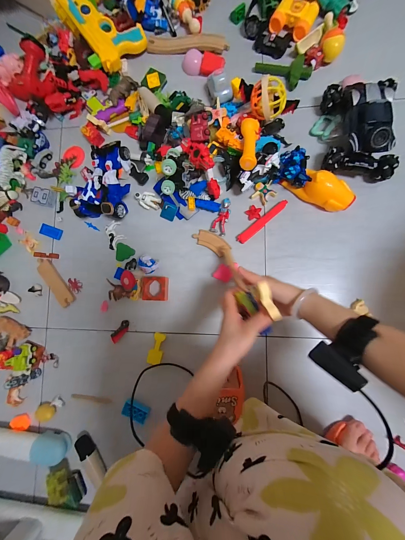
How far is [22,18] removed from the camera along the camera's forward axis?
73.0 cm

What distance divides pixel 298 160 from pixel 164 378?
2.138ft

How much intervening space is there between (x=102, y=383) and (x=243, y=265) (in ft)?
1.61

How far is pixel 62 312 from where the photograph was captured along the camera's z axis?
1.919ft

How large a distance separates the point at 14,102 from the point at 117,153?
1.438ft

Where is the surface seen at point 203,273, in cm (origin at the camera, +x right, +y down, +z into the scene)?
(0.4, 1.0, 54.6)

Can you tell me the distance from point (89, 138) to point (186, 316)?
0.57 m

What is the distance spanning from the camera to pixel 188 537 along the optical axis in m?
0.21

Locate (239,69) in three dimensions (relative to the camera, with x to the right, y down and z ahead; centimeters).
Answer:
(11.0, -60.0, 62.9)

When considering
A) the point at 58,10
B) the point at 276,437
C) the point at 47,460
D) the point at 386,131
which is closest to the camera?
the point at 276,437

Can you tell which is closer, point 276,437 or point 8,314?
point 276,437

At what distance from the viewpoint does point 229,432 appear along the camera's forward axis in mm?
312

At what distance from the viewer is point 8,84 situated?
64.8cm

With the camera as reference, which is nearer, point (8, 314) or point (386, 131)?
point (386, 131)

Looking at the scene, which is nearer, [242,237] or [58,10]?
[242,237]

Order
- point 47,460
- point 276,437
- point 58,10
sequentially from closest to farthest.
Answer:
point 276,437 < point 47,460 < point 58,10

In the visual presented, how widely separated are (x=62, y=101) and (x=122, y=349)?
716 mm

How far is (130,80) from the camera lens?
599mm

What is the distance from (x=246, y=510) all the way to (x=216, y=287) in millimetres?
392

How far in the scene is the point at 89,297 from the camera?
58.7 cm

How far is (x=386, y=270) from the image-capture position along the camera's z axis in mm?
518

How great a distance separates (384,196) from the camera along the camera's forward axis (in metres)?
0.51

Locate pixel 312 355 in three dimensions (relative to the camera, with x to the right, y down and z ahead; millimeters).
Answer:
(167, 129, 317)
